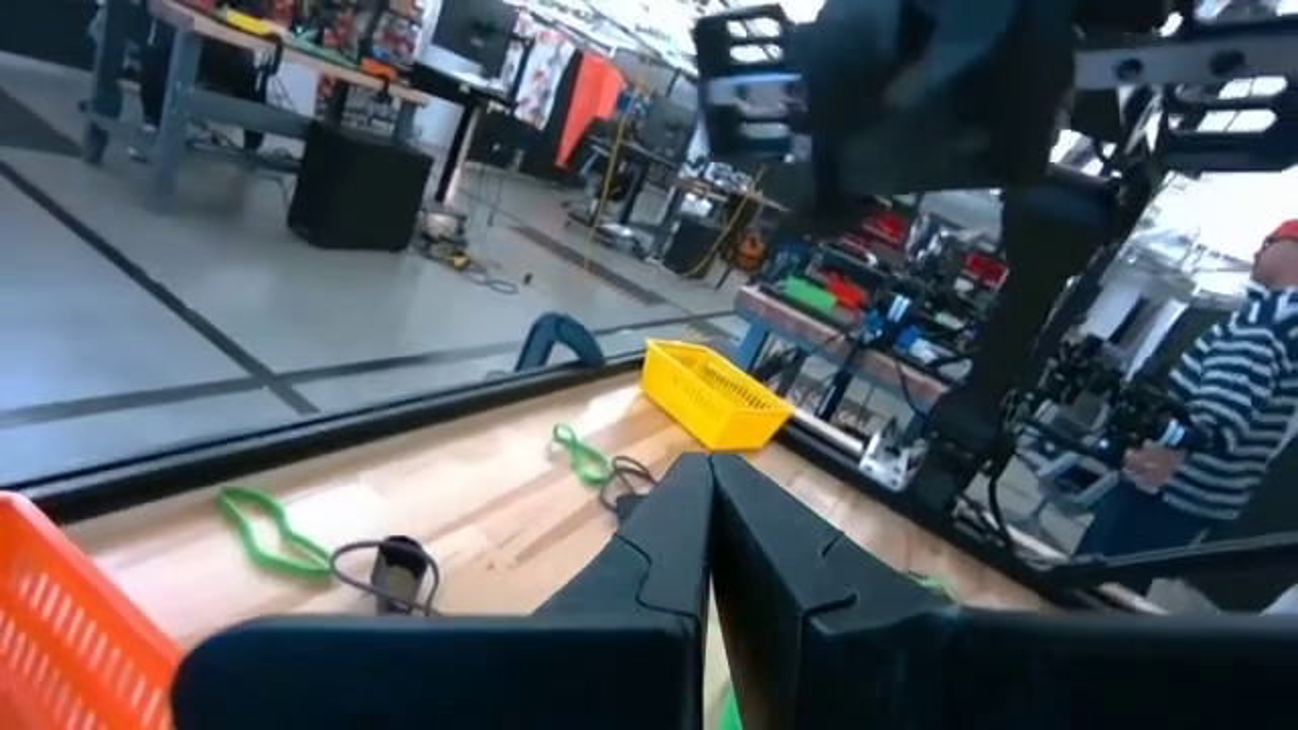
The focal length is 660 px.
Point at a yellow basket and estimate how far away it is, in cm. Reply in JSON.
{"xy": [733, 414], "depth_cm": 65.0}
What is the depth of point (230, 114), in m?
3.085
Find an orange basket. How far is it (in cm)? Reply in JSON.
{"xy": [88, 655], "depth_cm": 20.9}
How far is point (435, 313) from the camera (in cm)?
322.6
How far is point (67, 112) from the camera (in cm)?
358.5
